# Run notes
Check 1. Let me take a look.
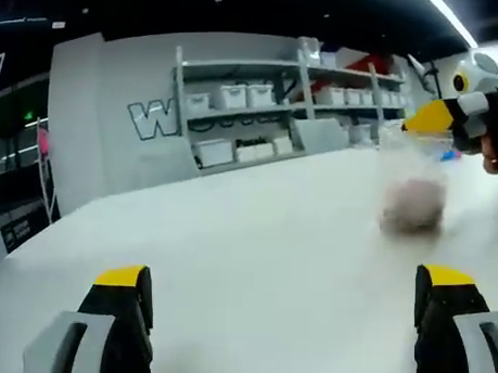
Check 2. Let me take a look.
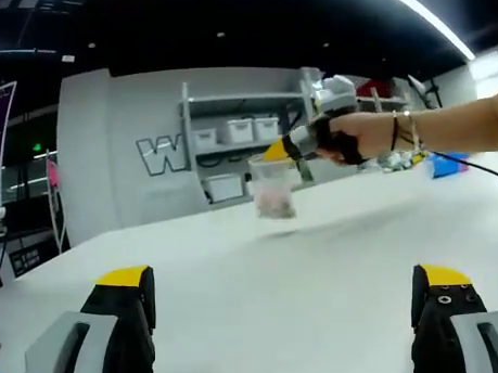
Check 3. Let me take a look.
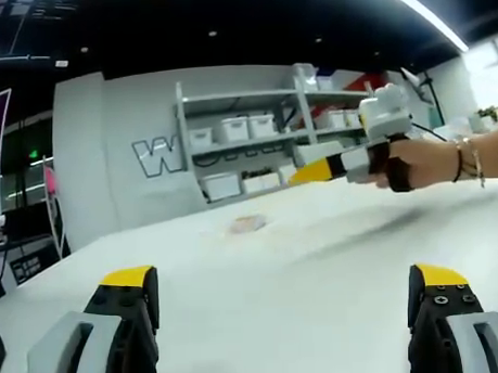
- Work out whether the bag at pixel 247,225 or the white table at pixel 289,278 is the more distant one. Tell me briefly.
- The bag, I'd say.
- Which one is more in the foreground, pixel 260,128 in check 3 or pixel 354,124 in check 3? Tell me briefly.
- Pixel 260,128 in check 3, it seems.
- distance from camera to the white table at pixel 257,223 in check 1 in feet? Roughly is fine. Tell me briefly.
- The camera is 1 ft from the white table at pixel 257,223 in check 1.
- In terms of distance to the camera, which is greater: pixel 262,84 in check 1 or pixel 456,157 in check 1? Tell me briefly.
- Pixel 262,84 in check 1 is more distant.
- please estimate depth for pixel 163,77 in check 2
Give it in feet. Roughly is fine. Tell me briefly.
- The camera is 10 ft from pixel 163,77 in check 2.
